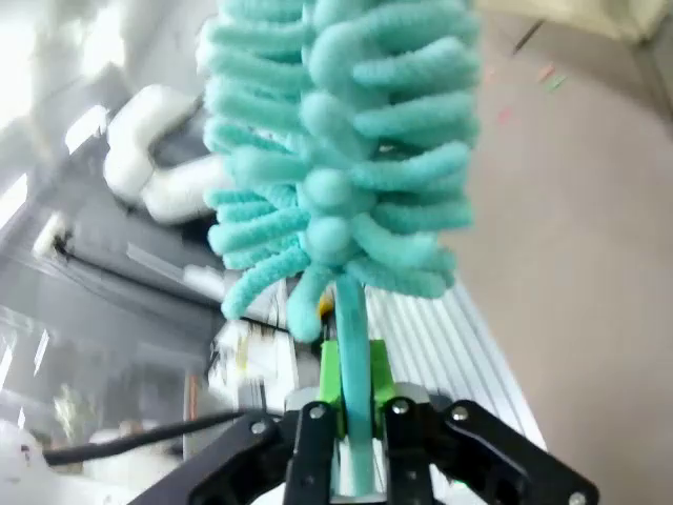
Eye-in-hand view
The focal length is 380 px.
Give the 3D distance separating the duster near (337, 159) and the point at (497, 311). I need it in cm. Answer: 44.1cm.
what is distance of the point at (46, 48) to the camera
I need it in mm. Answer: 1852mm.
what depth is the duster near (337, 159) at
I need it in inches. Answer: 3.7in.
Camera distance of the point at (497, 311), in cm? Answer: 47.0cm.
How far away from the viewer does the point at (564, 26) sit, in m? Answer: 0.500m.
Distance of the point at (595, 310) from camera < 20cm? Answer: Nope.
